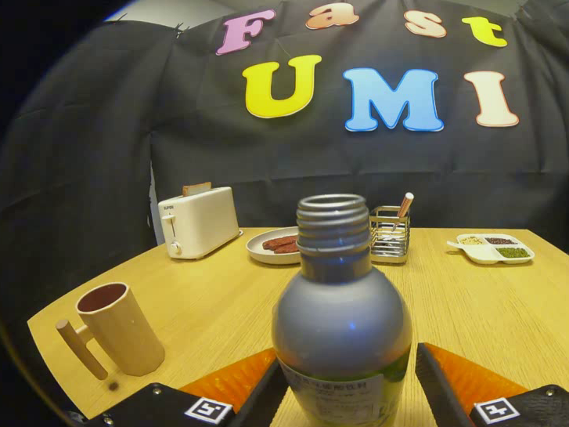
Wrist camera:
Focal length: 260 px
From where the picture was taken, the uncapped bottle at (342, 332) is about 0.079 meters away.
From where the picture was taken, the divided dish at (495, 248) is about 0.358 meters away.
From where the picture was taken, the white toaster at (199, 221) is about 0.606 meters away.
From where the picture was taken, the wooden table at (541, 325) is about 0.142 meters away.
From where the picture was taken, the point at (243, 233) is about 0.788 meters away.
